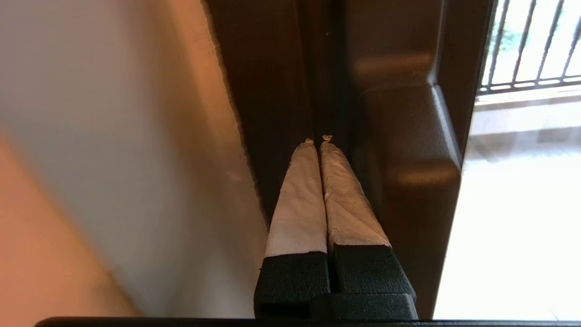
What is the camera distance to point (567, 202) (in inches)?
54.62

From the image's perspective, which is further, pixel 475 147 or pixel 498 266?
pixel 475 147

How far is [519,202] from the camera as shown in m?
1.431

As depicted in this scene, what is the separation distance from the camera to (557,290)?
1.082 metres

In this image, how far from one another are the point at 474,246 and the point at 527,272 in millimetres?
198

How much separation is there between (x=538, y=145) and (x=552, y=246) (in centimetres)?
78.1

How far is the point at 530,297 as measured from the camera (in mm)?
1075

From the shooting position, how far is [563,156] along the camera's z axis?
1.623m

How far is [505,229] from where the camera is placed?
1.324 meters

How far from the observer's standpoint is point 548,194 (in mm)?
1443

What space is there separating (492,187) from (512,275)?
0.536 m

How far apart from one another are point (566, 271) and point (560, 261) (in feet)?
0.153

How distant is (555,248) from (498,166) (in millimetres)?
556

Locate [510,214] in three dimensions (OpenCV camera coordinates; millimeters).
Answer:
(1030, 210, 1387)

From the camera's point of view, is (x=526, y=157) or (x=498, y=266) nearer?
(x=498, y=266)

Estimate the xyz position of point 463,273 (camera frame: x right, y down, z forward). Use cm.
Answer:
(69.2, 42.2, 119.1)

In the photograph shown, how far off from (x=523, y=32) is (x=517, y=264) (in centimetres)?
128.2

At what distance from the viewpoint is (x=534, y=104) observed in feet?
5.656

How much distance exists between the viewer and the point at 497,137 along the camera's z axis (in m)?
1.839

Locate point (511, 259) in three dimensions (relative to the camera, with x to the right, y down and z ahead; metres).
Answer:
(0.901, 0.371, 1.205)
